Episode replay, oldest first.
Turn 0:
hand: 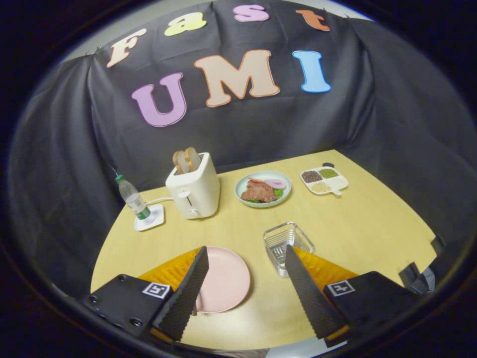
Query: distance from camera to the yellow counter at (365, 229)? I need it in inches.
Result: Approx. 13.0 in.
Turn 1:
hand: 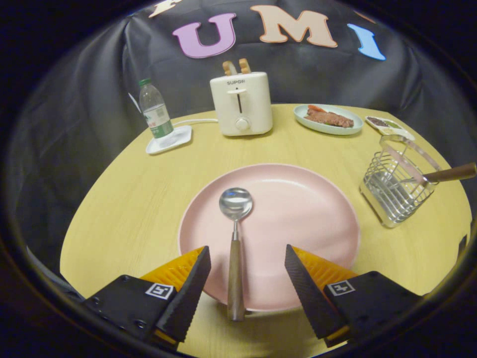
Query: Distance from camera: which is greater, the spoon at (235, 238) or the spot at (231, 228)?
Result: The spot at (231, 228).
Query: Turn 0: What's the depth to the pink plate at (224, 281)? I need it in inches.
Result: Approx. 11.9 in.
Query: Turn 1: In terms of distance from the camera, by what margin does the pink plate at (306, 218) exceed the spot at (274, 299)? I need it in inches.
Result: Approx. 2.9 in.
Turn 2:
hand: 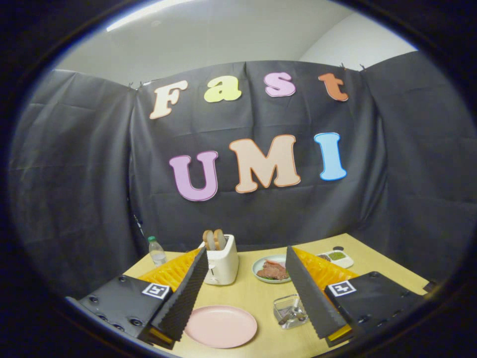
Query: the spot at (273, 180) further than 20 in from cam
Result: Yes.
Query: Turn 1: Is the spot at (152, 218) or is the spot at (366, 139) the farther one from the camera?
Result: The spot at (366, 139).
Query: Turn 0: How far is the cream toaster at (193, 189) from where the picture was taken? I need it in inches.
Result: Approx. 17.9 in.
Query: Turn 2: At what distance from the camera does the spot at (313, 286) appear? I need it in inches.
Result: Approx. 2.6 in.
